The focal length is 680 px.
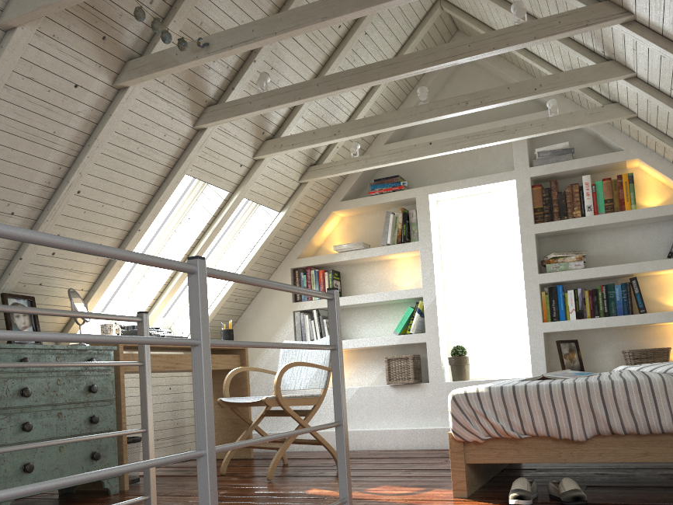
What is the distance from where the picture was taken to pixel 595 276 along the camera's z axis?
172 inches

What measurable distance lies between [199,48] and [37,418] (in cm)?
178

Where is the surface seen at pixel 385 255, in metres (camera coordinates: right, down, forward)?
(0.35, 0.02, 4.98)

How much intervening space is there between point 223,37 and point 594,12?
1504mm

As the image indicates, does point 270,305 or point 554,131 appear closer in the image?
point 554,131

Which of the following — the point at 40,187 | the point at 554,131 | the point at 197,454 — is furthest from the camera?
the point at 554,131

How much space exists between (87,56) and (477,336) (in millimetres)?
3238

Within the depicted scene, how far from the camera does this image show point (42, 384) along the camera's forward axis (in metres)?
3.08

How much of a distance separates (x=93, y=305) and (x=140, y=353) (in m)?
1.50

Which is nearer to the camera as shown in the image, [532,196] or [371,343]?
[532,196]

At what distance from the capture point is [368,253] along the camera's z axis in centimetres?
503

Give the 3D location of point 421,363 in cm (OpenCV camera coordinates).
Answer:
(62, 82, 495)

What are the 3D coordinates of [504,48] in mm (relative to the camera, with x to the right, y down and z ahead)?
(716, -858, 3033)

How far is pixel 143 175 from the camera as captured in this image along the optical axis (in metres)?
3.61

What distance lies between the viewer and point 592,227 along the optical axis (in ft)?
14.7

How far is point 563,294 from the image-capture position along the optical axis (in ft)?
14.7

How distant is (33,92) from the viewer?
9.35 feet

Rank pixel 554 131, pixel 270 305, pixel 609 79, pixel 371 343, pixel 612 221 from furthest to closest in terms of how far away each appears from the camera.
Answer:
pixel 270 305, pixel 371 343, pixel 612 221, pixel 554 131, pixel 609 79

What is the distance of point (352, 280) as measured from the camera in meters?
5.28

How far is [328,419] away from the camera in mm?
4970

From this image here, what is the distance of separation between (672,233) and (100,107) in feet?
11.4

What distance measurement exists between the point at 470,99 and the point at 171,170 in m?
1.63

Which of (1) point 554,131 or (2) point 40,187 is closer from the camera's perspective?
(2) point 40,187
